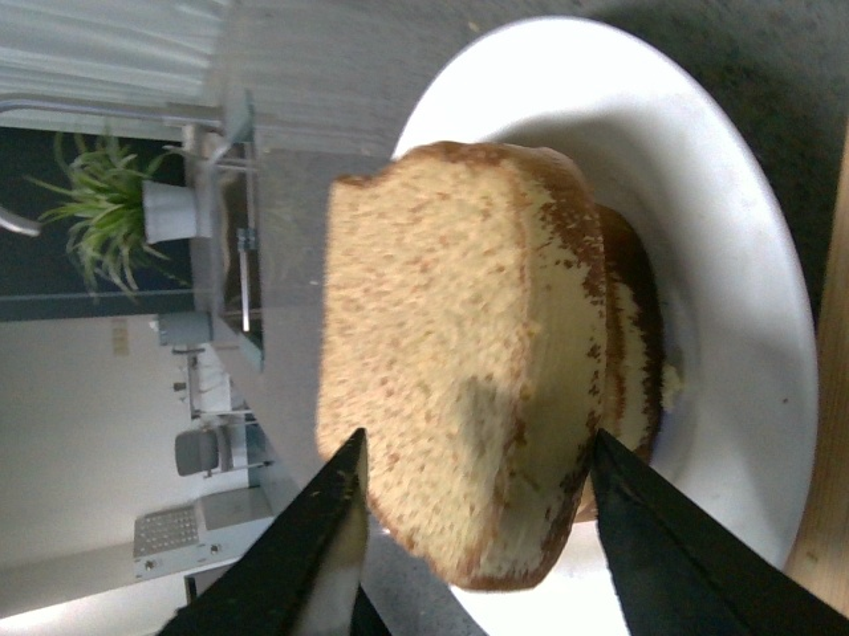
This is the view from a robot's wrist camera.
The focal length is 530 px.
The plate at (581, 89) is at a depth of 131 millimeters.
For alignment with the plate, the direction of travel is right.
Seen from the hand camera, aiming at the plate calls for a shift up.
